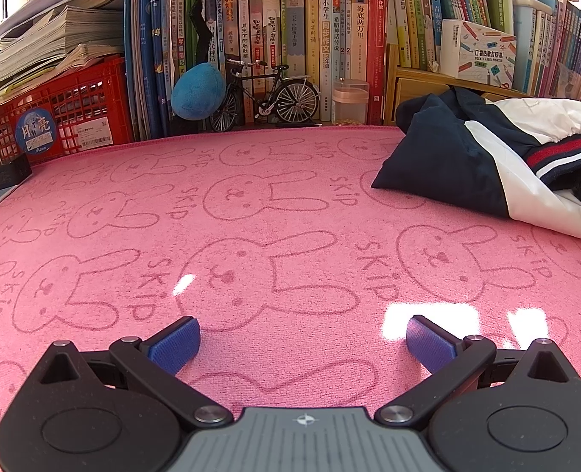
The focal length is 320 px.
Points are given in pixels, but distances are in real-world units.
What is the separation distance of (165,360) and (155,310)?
0.069m

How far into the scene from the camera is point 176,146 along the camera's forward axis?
34.7 cm

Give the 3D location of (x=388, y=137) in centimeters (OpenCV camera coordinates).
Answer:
(12.2, -12.6, 37.3)

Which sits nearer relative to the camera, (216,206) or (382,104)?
(216,206)

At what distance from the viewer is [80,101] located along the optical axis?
1.163 feet

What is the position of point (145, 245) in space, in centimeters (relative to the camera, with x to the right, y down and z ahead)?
(-10.2, 0.6, 20.7)

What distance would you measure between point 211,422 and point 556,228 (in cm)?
30.9

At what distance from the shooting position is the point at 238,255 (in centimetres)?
19.9

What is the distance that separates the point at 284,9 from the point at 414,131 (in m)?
0.281

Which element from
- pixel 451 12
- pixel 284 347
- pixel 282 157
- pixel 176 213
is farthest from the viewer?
pixel 451 12

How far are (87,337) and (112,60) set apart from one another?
367 millimetres

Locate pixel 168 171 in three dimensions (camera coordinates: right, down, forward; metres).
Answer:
(-0.122, -0.064, 0.295)

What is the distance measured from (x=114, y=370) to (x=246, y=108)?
413mm

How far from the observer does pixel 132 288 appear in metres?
0.177

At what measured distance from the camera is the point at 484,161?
0.228 m

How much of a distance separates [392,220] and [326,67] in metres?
0.299

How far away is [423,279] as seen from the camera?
179mm

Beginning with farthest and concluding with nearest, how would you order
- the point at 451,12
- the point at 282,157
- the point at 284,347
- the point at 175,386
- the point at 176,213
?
the point at 451,12, the point at 282,157, the point at 176,213, the point at 284,347, the point at 175,386

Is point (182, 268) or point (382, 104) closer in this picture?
point (182, 268)

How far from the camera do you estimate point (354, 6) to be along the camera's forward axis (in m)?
0.354

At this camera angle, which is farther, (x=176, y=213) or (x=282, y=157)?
(x=282, y=157)

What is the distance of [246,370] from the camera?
13.5cm

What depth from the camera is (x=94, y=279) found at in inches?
7.14
